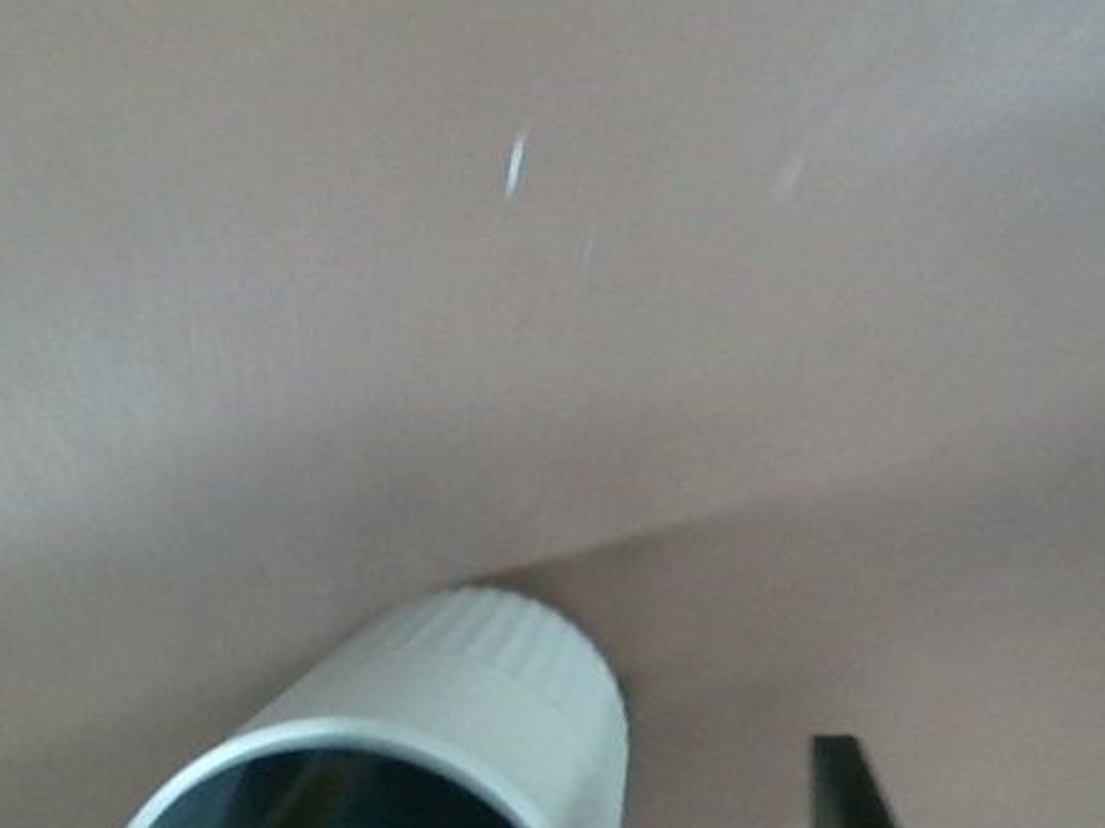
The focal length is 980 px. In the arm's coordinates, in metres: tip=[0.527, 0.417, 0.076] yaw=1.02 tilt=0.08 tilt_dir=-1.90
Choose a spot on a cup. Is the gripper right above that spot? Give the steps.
Cup: at (497, 741)
Spot straight below the gripper: (594, 773)
Gap right in the image ≈ -0.016 m
Gap up in the image ≈ 0.007 m
Image right, in the arm's axes = (cos(yaw), sin(yaw)) = (cos(1.02), sin(1.02)) = (0.523, 0.852)
Image up, in the arm's axes = (-sin(yaw), cos(yaw)) = (-0.852, 0.523)
Move = gap right × image right + gap up × image up = -0.016 × (0.523, 0.852) + 0.007 × (-0.852, 0.523) = (-0.014, -0.010) m
Target = tip + move = (0.527, 0.417) + (-0.014, -0.010) = (0.513, 0.407) m
Length of the move = √((-0.014)² + (-0.010)²) = 0.017 m
Lined up (within 0.02 m)? 0.017 < 0.02, so yes
